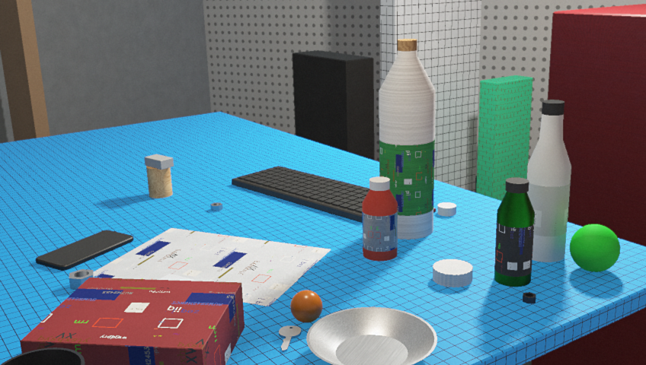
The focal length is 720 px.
Which is nearer to the camera, would you say: the plate near (x=372, y=337) or the cap near (x=446, y=209)?
Answer:
plate
Now determine: the box near (x=145, y=322) or the keyboard near (x=307, y=190), which is farther from the camera?
Answer:
keyboard
Find the depth of point (x=0, y=163). (Unit: centimetres) Number only.
Answer:
169.6
Tell me the distance between the camera and point (x=318, y=179). (Unit: centimetres) Number only.
Answer:
143.8
Distance of point (x=337, y=203) from camera < 200 cm? True or false?
Answer:
True.
distance camera point (x=411, y=187)
(Unit: centimetres) Number only.
Answer:
112.7
